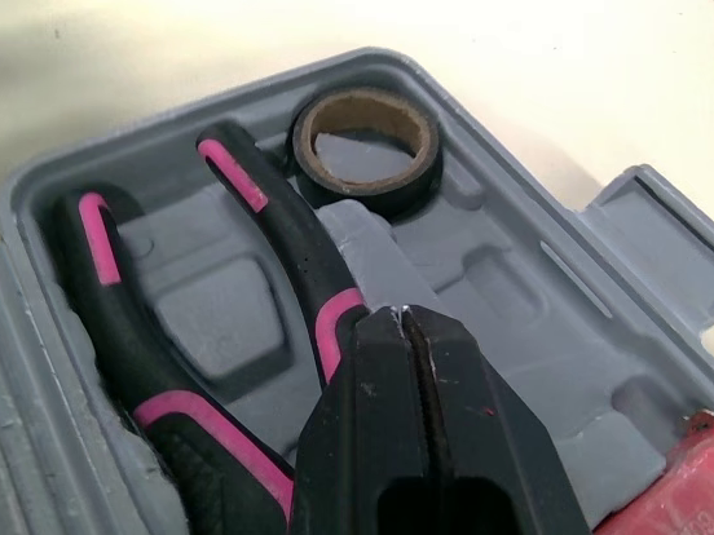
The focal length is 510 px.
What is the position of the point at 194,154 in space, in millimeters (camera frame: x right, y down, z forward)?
(-43, -30, 134)

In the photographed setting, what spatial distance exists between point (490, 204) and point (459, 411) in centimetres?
8.9

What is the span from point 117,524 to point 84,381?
28 millimetres

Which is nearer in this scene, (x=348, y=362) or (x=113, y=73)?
(x=348, y=362)

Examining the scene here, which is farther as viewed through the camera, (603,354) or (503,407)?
(603,354)

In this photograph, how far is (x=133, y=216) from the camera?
5.05 inches

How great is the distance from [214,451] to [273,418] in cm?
1.5

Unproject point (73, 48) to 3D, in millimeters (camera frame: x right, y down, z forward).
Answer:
(-94, -73, 169)

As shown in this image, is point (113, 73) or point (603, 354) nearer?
point (603, 354)

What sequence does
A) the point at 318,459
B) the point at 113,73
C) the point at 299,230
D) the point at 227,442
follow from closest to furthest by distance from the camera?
the point at 318,459 < the point at 227,442 < the point at 299,230 < the point at 113,73

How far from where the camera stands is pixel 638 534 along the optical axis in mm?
92

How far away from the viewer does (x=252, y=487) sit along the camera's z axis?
9.2 centimetres

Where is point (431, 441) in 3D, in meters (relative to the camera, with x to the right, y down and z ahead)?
(0.009, 0.021, 0.061)

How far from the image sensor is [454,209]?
0.471 feet

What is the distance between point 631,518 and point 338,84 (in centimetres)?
12.9

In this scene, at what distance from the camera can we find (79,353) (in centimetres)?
10.3

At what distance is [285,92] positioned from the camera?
14.3cm

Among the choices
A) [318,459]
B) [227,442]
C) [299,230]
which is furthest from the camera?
[299,230]

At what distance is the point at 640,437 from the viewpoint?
10.2cm

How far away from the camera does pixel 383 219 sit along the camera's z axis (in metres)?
0.133

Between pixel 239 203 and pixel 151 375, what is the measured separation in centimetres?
4.8

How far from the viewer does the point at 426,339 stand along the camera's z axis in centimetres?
7.9

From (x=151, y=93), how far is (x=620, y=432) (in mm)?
159
